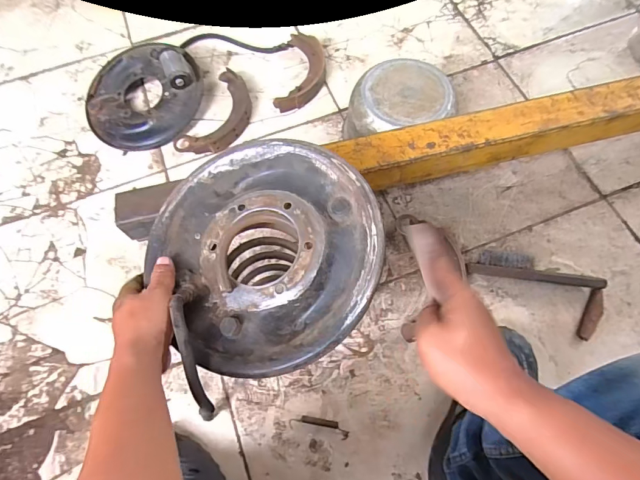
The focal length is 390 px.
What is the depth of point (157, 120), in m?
0.839
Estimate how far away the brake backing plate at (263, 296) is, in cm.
43.6
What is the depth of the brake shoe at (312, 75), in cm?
92.0
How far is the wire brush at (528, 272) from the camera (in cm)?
70.7
